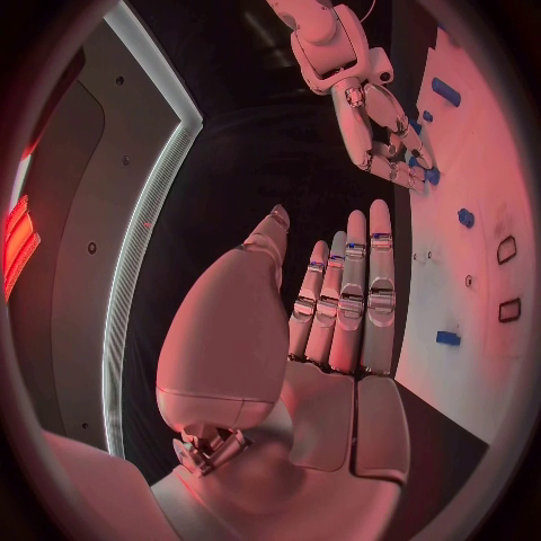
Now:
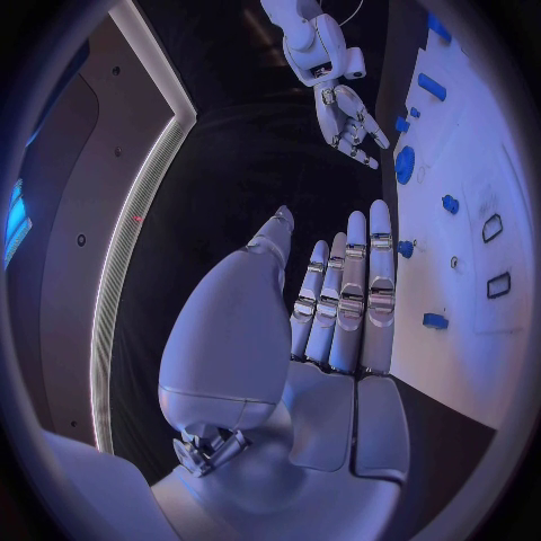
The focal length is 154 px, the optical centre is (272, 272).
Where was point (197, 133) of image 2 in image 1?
[204, 138]
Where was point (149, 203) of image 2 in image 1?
[158, 209]
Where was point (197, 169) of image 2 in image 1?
[205, 175]
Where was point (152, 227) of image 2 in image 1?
[162, 233]
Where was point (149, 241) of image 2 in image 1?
[159, 248]
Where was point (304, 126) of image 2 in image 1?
[312, 127]
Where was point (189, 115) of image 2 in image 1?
[196, 121]
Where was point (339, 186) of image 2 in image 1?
[349, 188]
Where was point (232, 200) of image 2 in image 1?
[241, 205]
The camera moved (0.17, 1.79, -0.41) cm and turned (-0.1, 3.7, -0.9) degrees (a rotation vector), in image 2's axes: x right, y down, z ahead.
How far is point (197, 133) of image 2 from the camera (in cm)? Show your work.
Same point in image 1: (204, 138)
Lens distortion: too large to triangulate
Estimated depth ≈ 102.2 cm
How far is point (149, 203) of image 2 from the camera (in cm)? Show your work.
Same point in image 1: (158, 209)
Lens distortion: too large to triangulate
Estimated depth ≈ 95.7 cm
